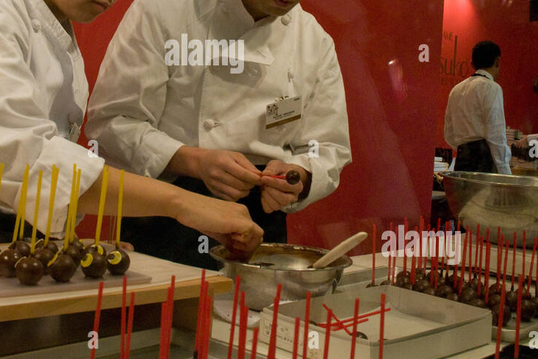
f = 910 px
Query: Depth estimate for the yellow stick at [70, 205], please.
A) 1.27 m B) 0.87 m
Result: A
Query: Estimate depth: the red stick at [123, 324].
A) 1.05 m B) 1.66 m
Result: A
Query: Please compute the straight-line distance between the stainless steel mixing bowl at [523, 205] and the red stick at [123, 324].
A) 0.95 m B) 0.58 m
Result: A
